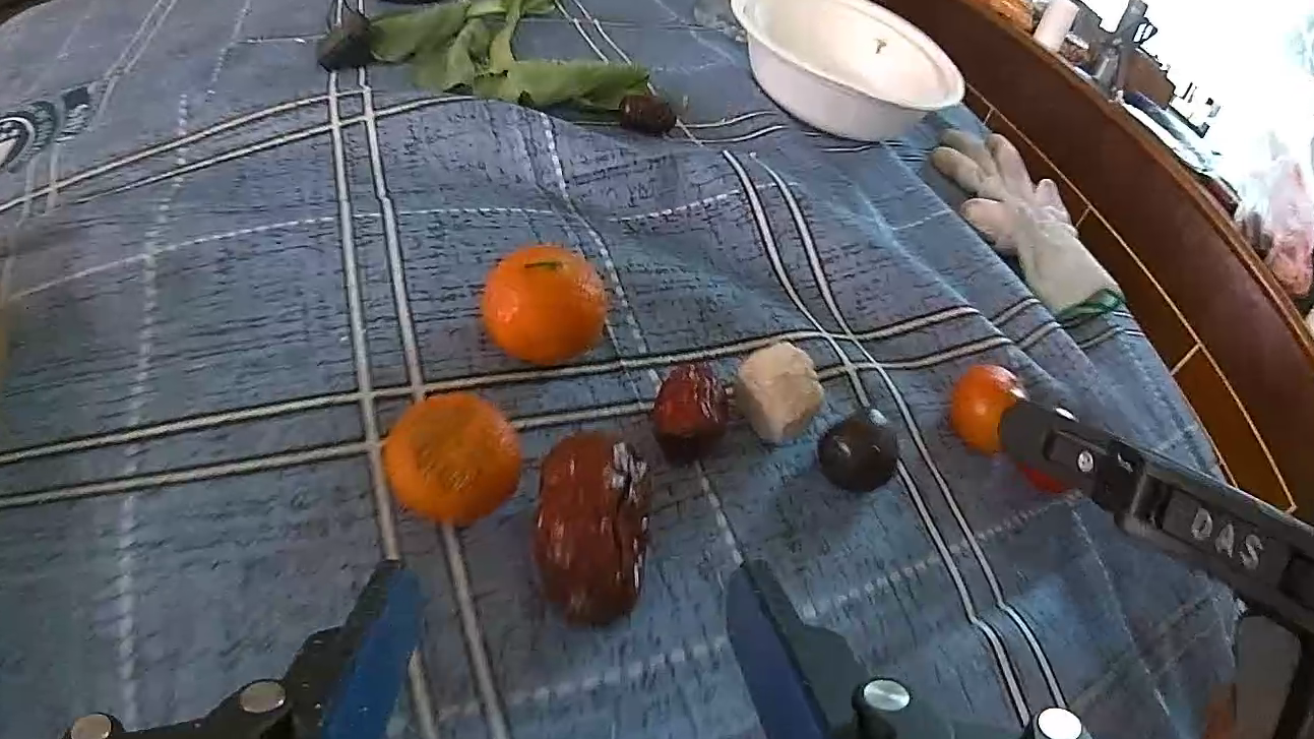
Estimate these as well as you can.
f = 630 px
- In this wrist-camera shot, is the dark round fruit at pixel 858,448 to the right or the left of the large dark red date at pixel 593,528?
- Right.
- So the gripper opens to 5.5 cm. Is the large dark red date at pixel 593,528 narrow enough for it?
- Yes.
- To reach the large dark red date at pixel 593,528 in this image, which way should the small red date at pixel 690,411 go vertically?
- Down.
